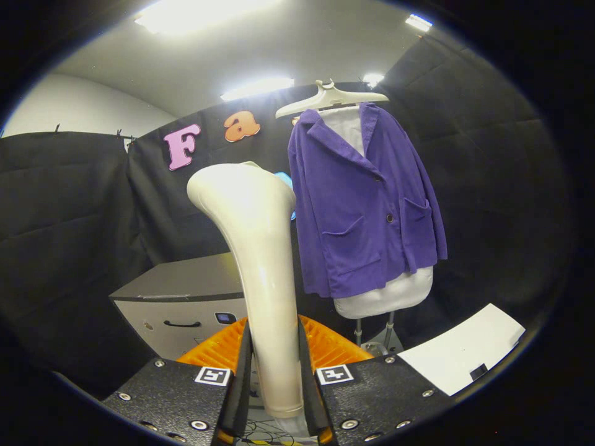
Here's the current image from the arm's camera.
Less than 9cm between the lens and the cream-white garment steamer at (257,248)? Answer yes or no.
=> No
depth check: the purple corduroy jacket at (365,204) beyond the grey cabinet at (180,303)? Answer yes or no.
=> Yes
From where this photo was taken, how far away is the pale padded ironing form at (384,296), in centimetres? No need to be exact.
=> Approx. 52cm
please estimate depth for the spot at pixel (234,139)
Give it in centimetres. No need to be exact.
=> Approx. 105cm
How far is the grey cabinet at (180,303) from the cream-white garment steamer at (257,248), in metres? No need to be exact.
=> Approx. 0.35m
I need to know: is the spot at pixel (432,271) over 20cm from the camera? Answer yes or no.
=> Yes
